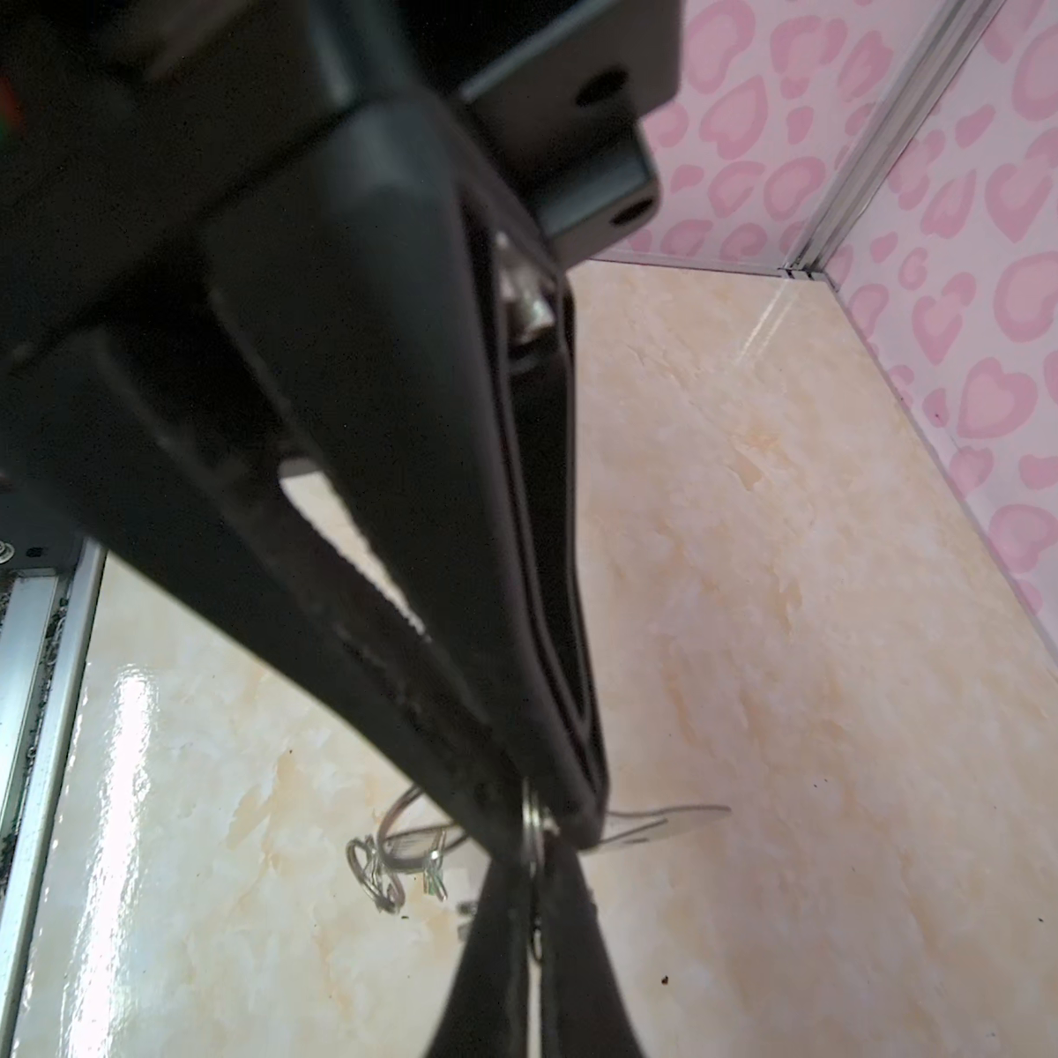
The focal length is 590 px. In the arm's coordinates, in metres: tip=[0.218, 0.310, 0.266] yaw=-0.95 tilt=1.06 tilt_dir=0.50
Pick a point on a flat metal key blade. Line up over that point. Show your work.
Flat metal key blade: at (668, 813)
Spot straight below the gripper: (420, 924)
Offset right in the picture ≈ 0.145 m
Offset up in the picture ≈ 0.054 m
Picture right, in the arm's axes = (cos(yaw), sin(yaw)) = (cos(-0.95), sin(-0.95)) = (0.582, -0.813)
Picture up, in the arm's axes = (-sin(yaw), cos(yaw)) = (0.813, 0.582)
Move = offset right * picture right + offset up * picture up = 0.145 * (0.582, -0.813) + 0.054 * (0.813, 0.582) = (0.128, -0.086) m
Target = tip + move = (0.218, 0.310) + (0.128, -0.086) = (0.346, 0.224) m
Distance to move = sqrt(0.128^2 + (-0.086)^2) = 0.154 m
Lined up to begin with (within 0.02 m)? 0.154 >= 0.02, so no
